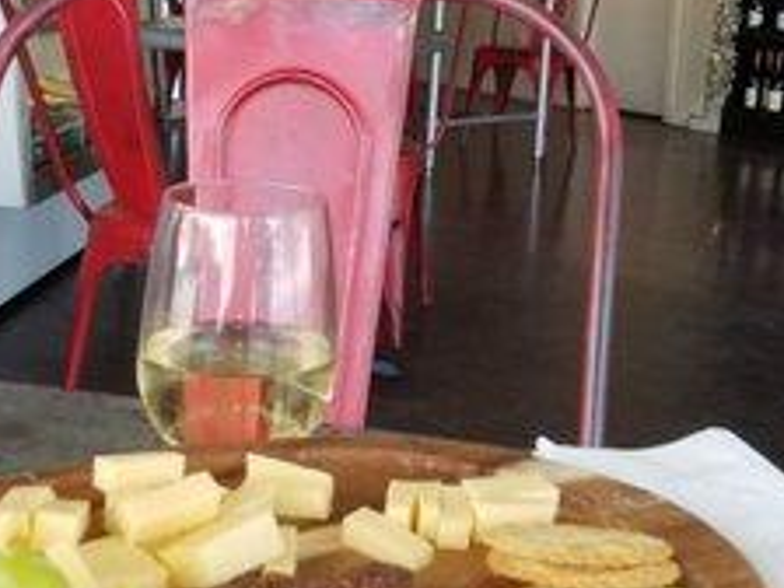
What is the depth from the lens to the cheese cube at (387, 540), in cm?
70.6
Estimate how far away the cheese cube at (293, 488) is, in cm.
75.0
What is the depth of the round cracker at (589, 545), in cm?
70.5
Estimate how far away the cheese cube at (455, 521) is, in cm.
72.6
